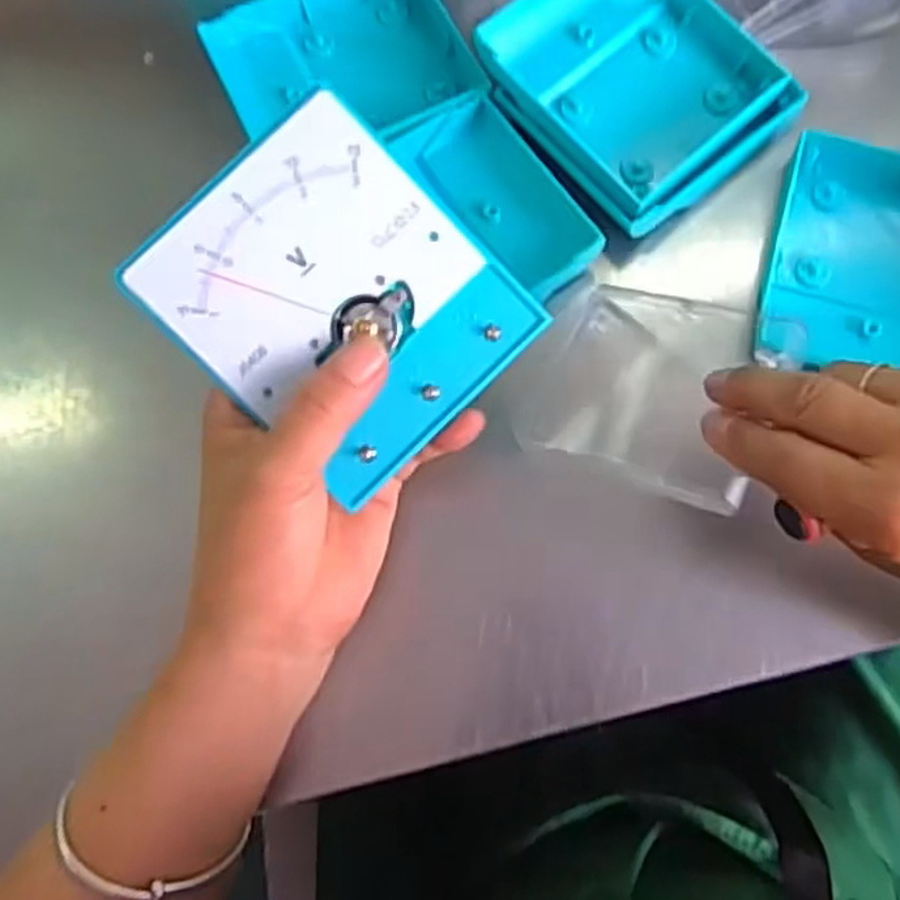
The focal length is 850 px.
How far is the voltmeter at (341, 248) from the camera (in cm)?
30.6
